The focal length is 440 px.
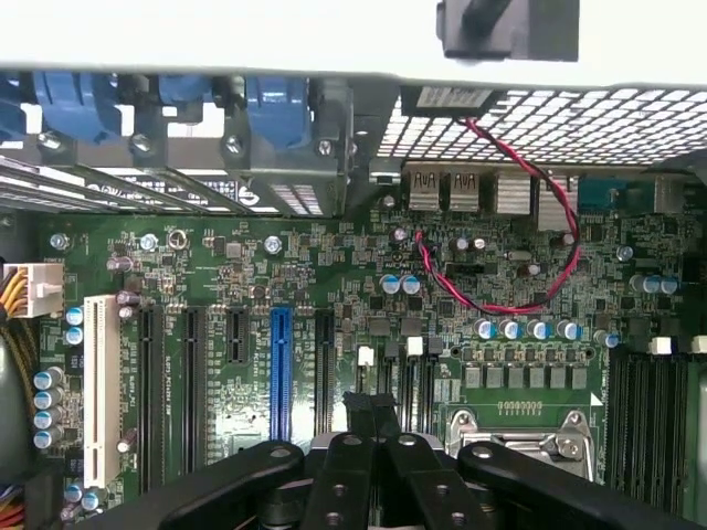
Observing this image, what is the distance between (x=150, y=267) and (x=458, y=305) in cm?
14.9

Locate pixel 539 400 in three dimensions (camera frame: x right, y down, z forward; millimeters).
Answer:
(92, 64, 214)

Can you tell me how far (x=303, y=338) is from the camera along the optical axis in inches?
8.24

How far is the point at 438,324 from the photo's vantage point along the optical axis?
211 millimetres

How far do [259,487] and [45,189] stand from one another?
0.118 metres

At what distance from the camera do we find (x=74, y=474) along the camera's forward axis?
0.671 ft

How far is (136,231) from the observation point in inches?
8.10

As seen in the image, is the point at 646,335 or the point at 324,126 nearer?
the point at 324,126

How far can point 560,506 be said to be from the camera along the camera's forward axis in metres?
0.082

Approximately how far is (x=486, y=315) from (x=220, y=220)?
136 mm

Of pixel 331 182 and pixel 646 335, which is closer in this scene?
pixel 331 182

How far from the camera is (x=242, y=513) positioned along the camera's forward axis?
89 mm

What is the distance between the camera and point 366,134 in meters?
0.136

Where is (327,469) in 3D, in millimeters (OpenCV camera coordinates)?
(-5, 42, 91)

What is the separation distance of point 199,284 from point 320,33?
0.558 feet

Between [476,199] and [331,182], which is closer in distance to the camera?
[331,182]

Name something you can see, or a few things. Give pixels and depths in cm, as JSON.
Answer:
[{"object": "processor socket", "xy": [519, 433], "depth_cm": 21.0}]

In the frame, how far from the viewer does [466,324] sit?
0.694ft
